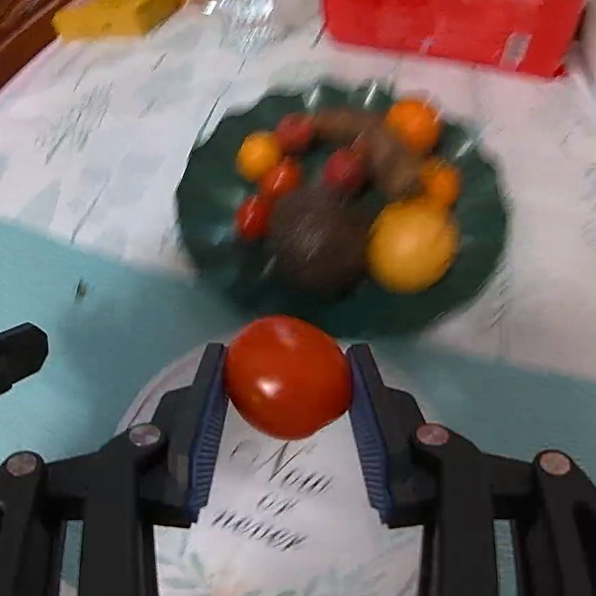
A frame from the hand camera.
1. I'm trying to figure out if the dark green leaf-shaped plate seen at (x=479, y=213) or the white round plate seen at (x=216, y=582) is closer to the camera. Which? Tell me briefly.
The white round plate, by the look of it.
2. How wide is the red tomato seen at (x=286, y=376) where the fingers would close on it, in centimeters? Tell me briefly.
Somewhere near 3.3 centimetres.
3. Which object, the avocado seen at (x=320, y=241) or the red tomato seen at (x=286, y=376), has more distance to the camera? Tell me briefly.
The avocado, I'd say.
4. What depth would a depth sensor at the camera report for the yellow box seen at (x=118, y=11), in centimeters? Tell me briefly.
Maybe 48.4 centimetres.
